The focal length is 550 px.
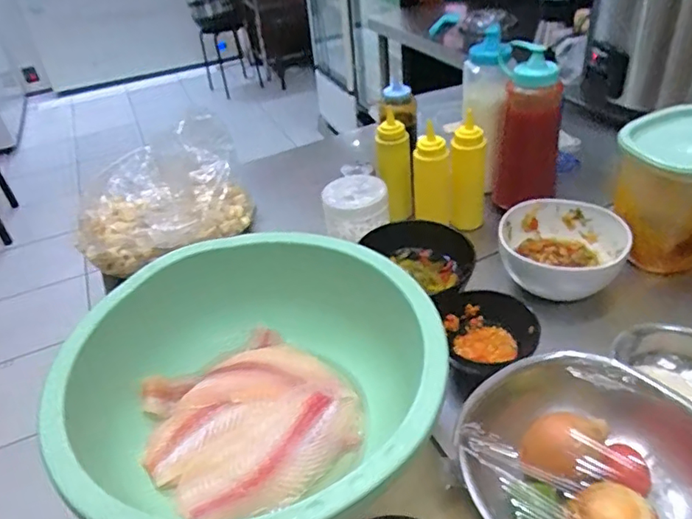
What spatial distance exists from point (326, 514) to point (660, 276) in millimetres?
557

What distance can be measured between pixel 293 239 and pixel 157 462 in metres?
0.26

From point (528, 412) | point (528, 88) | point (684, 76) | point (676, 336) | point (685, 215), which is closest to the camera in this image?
point (528, 412)

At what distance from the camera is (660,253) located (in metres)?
0.68

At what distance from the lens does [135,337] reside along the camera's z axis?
615 mm

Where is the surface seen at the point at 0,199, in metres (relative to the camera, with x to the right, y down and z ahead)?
(-1.527, -0.266, 2.415)

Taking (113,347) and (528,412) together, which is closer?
(528,412)

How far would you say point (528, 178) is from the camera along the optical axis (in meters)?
0.79

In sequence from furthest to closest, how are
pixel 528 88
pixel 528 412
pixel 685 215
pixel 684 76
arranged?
pixel 684 76, pixel 528 88, pixel 685 215, pixel 528 412

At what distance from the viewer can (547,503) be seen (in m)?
0.44

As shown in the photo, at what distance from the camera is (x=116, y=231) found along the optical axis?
779 millimetres

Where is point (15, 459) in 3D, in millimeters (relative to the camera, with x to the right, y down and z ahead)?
(-977, 592, 1617)

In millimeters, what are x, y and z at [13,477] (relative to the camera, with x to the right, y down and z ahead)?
(-966, 632, 1588)

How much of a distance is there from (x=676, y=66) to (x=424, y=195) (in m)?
0.54

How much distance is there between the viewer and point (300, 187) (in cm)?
97.7

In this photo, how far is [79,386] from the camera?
0.62 metres

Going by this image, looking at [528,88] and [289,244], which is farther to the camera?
[528,88]

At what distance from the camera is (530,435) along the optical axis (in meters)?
0.50

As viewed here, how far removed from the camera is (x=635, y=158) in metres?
0.66

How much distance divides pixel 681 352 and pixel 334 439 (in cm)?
36.2

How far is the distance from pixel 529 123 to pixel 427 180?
0.16m

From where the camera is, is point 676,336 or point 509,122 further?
point 509,122

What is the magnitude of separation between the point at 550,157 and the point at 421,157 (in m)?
0.19
